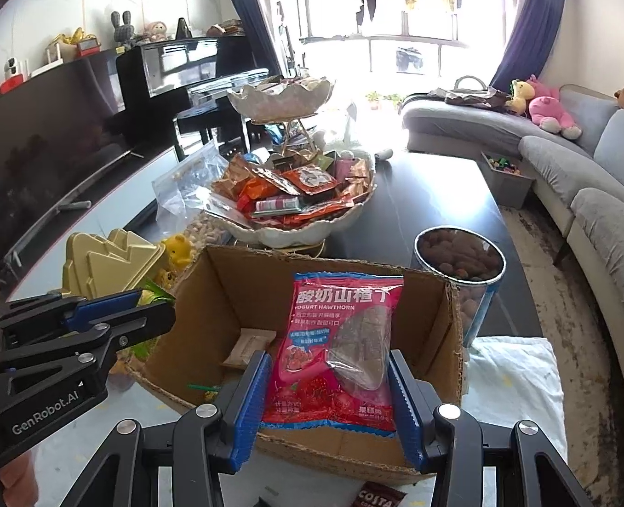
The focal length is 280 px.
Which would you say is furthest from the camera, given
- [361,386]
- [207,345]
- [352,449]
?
[207,345]

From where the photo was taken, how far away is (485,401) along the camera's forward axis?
0.243 m

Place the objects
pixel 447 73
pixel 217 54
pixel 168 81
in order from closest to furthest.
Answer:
1. pixel 168 81
2. pixel 217 54
3. pixel 447 73

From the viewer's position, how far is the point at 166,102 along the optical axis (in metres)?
1.278

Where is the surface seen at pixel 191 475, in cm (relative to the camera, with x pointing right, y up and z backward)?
(-2.9, -5.0, -4.6)

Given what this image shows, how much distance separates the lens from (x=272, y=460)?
230 millimetres

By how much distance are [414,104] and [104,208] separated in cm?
182.4

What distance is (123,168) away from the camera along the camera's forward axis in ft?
4.242

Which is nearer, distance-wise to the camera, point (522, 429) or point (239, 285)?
point (522, 429)

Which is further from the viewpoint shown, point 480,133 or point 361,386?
point 480,133

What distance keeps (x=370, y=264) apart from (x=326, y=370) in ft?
0.426

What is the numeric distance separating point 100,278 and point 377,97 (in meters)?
3.800

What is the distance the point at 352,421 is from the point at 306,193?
37.9cm

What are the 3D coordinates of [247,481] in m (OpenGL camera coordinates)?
(-0.070, -0.227, -0.211)

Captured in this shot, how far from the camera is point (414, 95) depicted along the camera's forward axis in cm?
177.7

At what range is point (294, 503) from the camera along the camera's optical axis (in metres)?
0.192

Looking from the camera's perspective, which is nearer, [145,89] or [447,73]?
[145,89]

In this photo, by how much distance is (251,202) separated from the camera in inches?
17.85

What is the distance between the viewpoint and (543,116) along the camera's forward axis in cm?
129.9

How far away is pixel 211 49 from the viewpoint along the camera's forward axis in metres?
1.718

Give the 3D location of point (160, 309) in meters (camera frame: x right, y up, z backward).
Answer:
(-0.084, -0.029, -0.137)

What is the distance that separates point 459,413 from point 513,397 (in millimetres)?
282

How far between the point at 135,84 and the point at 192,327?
5.683 ft
